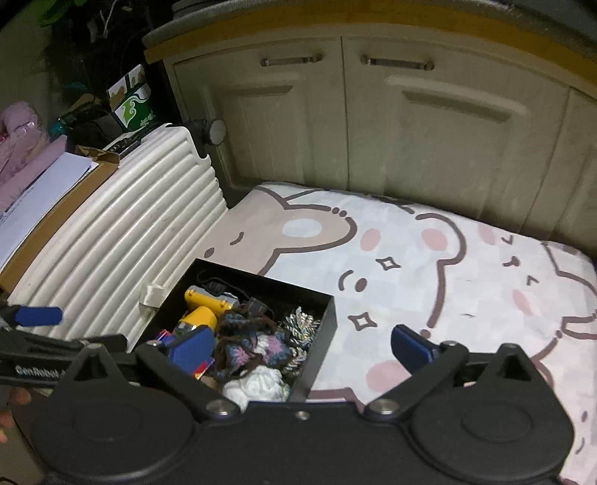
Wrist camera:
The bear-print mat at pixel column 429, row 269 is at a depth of 0.373 m.
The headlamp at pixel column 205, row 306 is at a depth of 0.327 m.
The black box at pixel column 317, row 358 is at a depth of 0.276 m.
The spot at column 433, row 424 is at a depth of 0.047 m.
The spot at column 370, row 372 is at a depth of 0.292 m.
